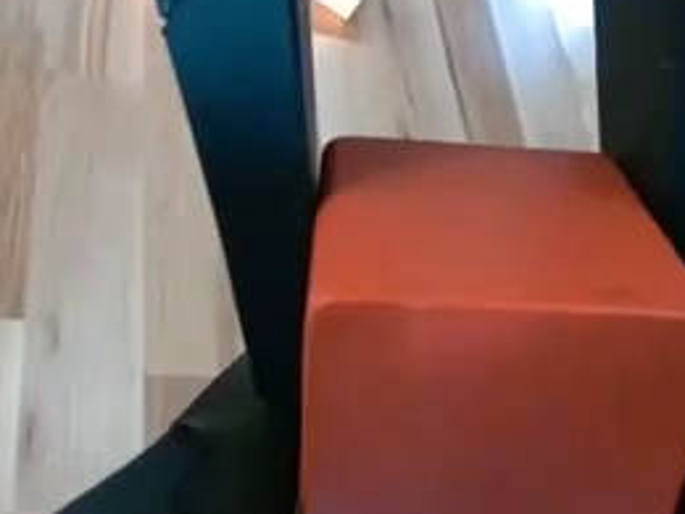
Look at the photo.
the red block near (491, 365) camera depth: 0.064 m.
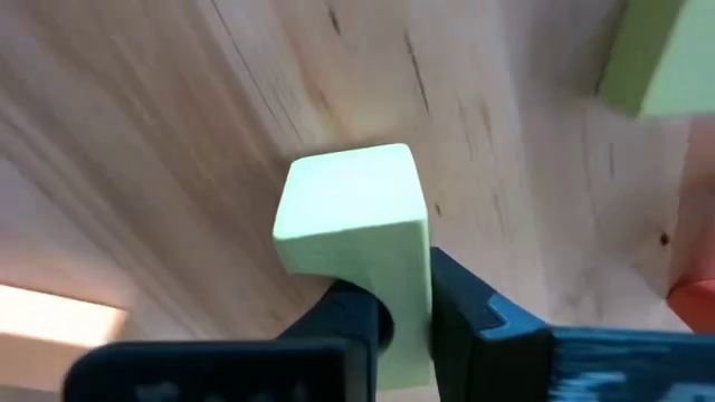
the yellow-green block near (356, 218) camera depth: 0.070 m.
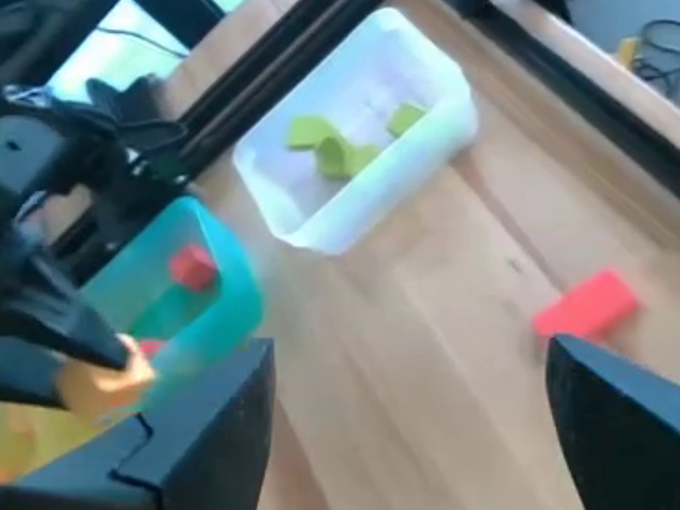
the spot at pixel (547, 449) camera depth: 0.373 m.
